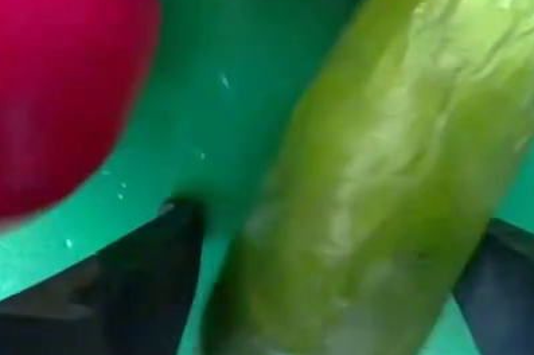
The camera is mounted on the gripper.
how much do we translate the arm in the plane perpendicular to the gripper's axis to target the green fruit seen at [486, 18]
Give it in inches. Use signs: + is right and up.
(+0.7, +2.0)
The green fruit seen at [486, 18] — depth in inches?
2.4
